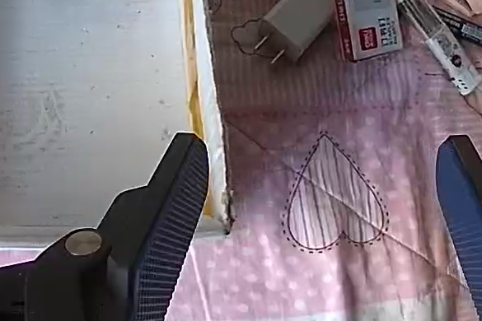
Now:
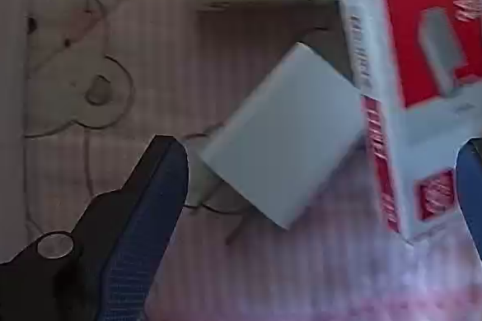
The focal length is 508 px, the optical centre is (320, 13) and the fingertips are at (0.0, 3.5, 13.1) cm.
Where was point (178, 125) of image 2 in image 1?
[245, 15]
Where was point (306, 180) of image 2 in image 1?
[306, 36]
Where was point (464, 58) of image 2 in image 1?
out of view
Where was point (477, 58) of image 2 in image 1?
out of view
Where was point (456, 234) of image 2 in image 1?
[379, 71]
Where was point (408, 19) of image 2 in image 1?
out of view
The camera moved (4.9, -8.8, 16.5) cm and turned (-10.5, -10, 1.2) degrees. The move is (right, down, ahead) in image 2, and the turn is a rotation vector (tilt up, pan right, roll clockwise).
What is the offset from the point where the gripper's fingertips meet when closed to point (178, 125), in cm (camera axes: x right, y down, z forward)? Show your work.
Same point in image 1: (245, 15)
Lens distortion: small
With the camera's turn undone = (245, 15) rotated by (10.5, 10, -1.2) degrees = (333, -78)
Parallax in y = -78 - 125 = -203 px
Pixels from centre = -78 - 13 = -91 px
Depth = (focal length × move down - pixels from centre × move ahead) / parallax = (508 × (-8.8) - (-91) × 16.5) / (-203) = (-4470.4 - (-1501.5)) / (-203) = -2968.9 / (-203) = 14.6 cm
Right of the camera ≈ -4.3 cm
Down from the camera ≈ 3.4 cm
From the fingertips = (right, down, depth) - fingertips = (-4.3, 3.4, 14.6) - (0.0, 3.5, 13.1) = (-4.3, -0.1, 1.5) cm
Would the fingertips close on that exact spot? no
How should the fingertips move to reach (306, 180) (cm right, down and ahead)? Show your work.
Same point in image 1: (306, 36)
Lens distortion: small
With the camera's turn undone = (306, 36) rotated by (10.5, 10, -1.2) degrees = (395, -59)
Parallax in y = -59 - 180 = -239 px
Pixels from centre = -59 - 13 = -72 px
Depth = (focal length × move down - pixels from centre × move ahead) / parallax = (508 × (-8.8) - (-72) × 16.5) / (-239) = (-4470.4 - (-1188)) / (-239) = -3282.4 / (-239) = 13.7 cm
Right of the camera ≈ -0.4 cm
Down from the camera ≈ 4.7 cm
From the fingertips = (right, down, depth) - fingertips = (-0.4, 4.7, 13.7) - (0.0, 3.5, 13.1) = (-0.4, 1.2, 0.6) cm
Would the fingertips close on that exact spot? maybe
